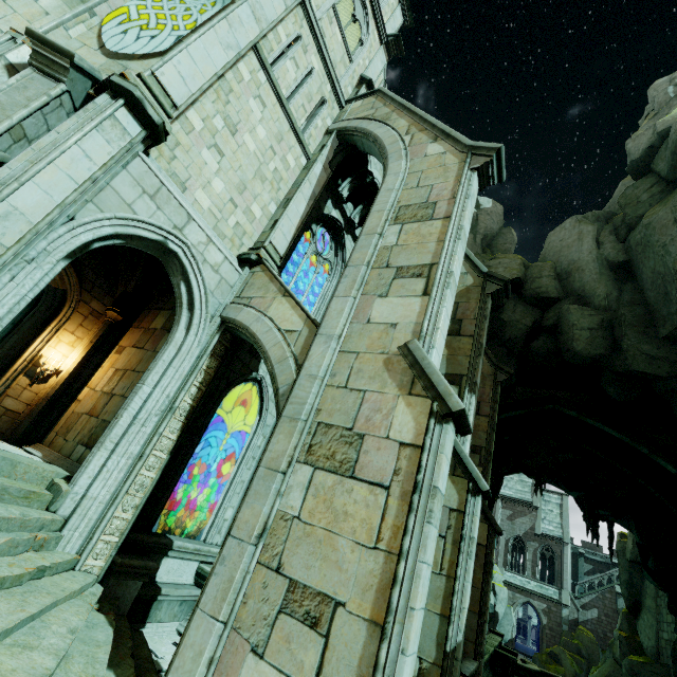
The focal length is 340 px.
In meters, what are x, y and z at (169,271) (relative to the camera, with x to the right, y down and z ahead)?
(-3.75, -1.49, 7.52)

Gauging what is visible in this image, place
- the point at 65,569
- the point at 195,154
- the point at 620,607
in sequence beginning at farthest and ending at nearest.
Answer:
1. the point at 620,607
2. the point at 195,154
3. the point at 65,569

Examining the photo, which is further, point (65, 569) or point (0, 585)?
point (65, 569)

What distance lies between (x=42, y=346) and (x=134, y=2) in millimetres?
8989

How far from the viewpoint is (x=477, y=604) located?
1091 centimetres

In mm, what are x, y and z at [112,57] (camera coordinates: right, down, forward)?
(-4451, -5536, 6672)

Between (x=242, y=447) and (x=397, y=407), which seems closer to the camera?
(x=397, y=407)

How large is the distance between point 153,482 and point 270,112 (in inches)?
402

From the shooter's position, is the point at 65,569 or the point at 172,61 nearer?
the point at 65,569

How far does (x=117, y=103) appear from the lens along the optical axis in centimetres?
592

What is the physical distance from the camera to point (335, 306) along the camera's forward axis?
6.63 metres

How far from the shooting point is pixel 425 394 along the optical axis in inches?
192

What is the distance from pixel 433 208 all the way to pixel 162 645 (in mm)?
10449

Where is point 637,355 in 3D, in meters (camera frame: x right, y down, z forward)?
(11.14, 0.65, 12.62)

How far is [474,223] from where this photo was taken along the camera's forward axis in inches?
823

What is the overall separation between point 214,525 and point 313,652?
6256 mm

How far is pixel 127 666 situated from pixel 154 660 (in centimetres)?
159

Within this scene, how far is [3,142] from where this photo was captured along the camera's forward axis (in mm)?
5230

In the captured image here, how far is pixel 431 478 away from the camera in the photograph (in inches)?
169

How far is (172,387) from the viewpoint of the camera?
23.8 ft

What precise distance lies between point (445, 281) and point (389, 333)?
1.43 meters

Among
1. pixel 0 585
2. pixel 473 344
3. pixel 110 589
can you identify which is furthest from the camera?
pixel 473 344

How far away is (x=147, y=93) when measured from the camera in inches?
247
